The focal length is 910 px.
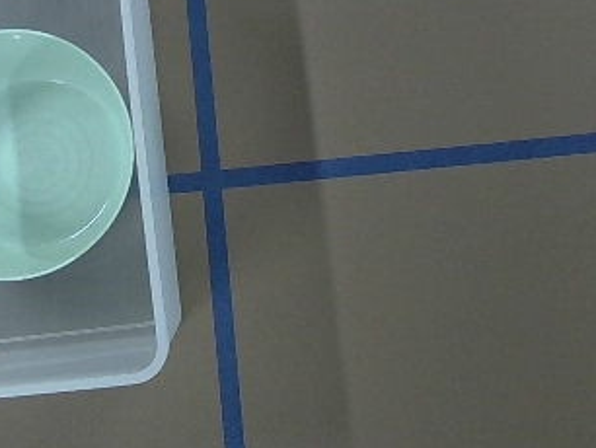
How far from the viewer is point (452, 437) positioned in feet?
1.515

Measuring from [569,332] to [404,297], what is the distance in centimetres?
8.3

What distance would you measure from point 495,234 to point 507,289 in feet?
0.091

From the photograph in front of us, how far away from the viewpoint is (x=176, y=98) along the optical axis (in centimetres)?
47.1

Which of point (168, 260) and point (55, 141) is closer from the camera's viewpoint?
point (168, 260)

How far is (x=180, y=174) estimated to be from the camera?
470mm

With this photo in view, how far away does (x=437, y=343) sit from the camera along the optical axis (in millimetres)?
463

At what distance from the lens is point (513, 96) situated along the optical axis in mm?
466

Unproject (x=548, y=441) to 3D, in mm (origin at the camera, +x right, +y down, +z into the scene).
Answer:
(123, 107, 461)

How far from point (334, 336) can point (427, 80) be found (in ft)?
0.457

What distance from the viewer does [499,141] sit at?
0.466m

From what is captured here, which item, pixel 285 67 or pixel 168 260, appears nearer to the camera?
pixel 168 260

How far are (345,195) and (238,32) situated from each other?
103 mm

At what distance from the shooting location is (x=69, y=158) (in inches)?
18.54

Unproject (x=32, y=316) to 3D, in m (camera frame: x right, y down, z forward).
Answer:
(-0.138, 0.048, 0.468)

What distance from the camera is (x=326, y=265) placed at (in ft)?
1.528

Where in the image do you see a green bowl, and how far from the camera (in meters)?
(12,156), 0.472 meters

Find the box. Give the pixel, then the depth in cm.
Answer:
(145, 61), 41.7 cm

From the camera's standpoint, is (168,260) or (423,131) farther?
(423,131)
